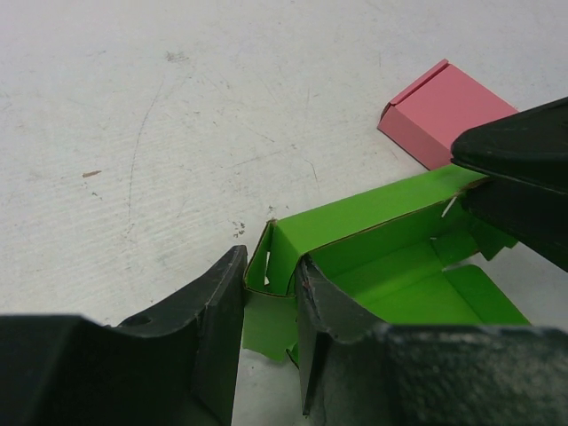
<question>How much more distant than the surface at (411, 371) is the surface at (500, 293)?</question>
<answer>~7.2 in</answer>
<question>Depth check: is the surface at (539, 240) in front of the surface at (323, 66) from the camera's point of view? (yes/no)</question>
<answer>yes</answer>
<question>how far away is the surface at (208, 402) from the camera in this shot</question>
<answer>~3.1 in</answer>
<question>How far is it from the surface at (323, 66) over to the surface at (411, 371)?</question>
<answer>~12.6 in</answer>
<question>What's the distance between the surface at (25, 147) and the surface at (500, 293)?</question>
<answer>~13.1 in</answer>
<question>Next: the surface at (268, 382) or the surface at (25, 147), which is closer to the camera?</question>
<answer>the surface at (268, 382)</answer>
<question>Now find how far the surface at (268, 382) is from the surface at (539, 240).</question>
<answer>~5.8 in</answer>
